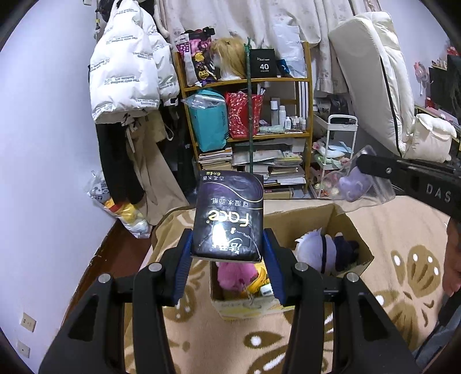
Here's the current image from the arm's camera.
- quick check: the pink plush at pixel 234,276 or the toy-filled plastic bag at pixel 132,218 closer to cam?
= pink plush
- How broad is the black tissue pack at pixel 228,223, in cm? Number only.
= 4.5
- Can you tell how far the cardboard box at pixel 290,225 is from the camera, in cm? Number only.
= 31.2
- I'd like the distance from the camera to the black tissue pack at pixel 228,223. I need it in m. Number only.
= 0.111
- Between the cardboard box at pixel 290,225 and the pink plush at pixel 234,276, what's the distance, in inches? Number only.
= 6.3
